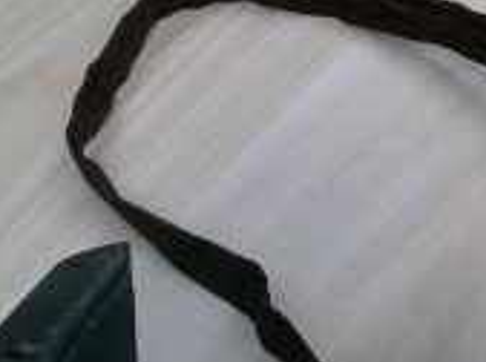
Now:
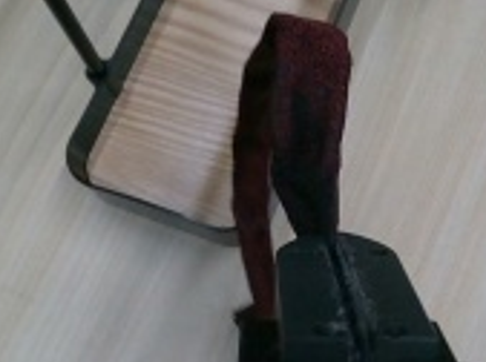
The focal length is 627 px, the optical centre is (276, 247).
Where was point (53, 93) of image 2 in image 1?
out of view
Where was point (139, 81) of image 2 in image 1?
out of view
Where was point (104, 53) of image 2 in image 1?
out of view
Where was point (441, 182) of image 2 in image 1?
out of view
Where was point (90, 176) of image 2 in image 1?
out of view
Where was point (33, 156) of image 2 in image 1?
out of view
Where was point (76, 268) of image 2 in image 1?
out of view
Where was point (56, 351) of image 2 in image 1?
out of view
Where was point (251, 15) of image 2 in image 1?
out of view
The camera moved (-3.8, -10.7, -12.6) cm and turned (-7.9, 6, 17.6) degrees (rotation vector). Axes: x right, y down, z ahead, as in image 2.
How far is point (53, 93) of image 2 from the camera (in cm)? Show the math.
Same point in image 1: out of view, so can't triangulate
Estimated depth ≈ 33.2 cm
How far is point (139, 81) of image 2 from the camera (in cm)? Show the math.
Same point in image 1: out of view, so can't triangulate
Estimated depth ≈ 31.8 cm
